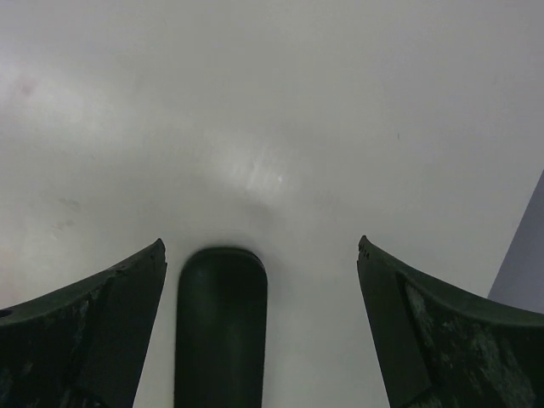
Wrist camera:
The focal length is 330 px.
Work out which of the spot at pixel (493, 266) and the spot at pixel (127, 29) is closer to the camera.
spot at pixel (127, 29)
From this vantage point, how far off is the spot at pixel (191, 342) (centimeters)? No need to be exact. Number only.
21
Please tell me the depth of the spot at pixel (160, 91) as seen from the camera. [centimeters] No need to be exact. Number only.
22
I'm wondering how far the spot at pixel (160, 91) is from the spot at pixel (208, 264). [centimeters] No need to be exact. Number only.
12
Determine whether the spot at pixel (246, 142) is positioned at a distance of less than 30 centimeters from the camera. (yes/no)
Yes
